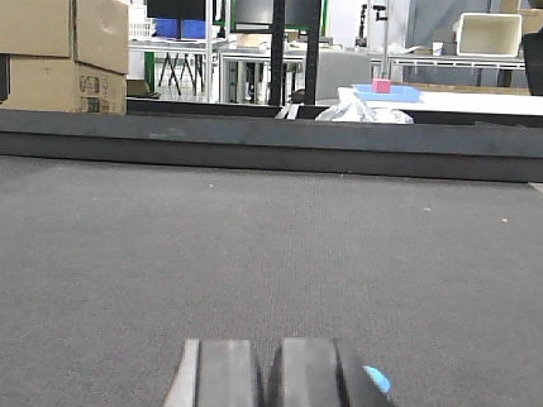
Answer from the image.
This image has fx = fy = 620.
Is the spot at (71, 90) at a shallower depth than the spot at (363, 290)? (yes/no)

No

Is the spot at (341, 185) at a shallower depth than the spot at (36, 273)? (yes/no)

No

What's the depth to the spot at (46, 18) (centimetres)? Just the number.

97.8

